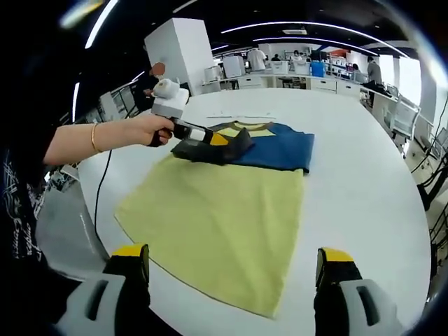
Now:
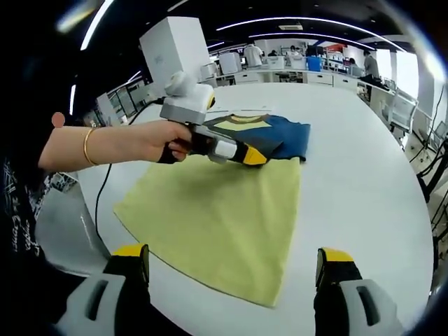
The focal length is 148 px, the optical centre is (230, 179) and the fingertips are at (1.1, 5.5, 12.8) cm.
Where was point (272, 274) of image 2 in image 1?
[272, 286]
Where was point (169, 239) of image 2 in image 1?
[168, 246]
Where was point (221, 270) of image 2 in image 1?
[220, 279]
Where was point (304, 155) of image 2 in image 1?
[307, 166]
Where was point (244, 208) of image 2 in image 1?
[245, 218]
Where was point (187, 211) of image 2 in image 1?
[187, 218]
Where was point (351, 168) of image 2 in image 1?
[353, 180]
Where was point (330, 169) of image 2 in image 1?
[332, 181]
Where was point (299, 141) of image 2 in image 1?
[303, 151]
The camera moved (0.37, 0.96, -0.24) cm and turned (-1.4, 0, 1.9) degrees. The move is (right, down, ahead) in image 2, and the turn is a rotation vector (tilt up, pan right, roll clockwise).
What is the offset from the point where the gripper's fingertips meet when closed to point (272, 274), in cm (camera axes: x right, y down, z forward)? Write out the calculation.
Match in image 1: (272, 286)
Lens distortion: too large to triangulate
Depth: about 13.3 cm
Right of the camera: about 4.6 cm
Down from the camera: about 10.4 cm
From the fingertips = (right, down, depth) - fingertips = (4.6, 10.4, 13.3) - (1.1, 5.5, 12.8) = (3.5, 4.9, 0.5) cm
Between the fingers? no
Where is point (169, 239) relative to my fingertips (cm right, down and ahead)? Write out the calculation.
Match in image 1: (168, 246)
Lens distortion: too large to triangulate
Depth: about 19.2 cm
Right of the camera: about -9.1 cm
Down from the camera: about 8.8 cm
From the fingertips = (right, down, depth) - fingertips = (-9.1, 8.8, 19.2) - (1.1, 5.5, 12.8) = (-10.2, 3.3, 6.4) cm
Between the fingers? no
